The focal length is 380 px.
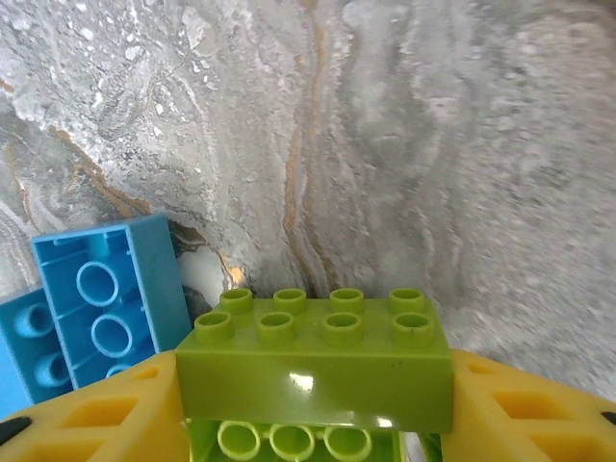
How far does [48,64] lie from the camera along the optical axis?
0.12m

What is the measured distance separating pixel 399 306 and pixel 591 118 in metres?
0.07

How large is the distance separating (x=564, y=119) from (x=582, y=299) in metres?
0.05

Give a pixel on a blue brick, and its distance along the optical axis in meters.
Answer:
(106, 298), 0.108 meters

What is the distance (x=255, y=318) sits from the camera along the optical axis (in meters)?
0.10

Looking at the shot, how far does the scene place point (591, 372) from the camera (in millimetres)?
111

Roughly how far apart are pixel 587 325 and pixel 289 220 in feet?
0.30

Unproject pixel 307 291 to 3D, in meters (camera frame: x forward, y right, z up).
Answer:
(0.120, -0.001, -0.019)

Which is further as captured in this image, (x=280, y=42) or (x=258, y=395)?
(x=280, y=42)

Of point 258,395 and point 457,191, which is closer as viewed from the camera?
point 258,395

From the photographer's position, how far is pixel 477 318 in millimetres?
113

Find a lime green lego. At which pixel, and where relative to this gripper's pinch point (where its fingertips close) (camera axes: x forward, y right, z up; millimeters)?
[318,371], offset (-16, 1, 6)

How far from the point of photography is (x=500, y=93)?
0.10 m

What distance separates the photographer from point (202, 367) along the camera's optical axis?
0.08 metres

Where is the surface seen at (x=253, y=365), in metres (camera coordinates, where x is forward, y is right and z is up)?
(0.080, -0.012, -0.029)

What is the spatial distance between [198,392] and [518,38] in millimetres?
114

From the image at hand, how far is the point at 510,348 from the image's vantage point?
114mm

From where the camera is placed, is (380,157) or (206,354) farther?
(380,157)

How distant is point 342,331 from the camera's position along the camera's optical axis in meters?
0.08
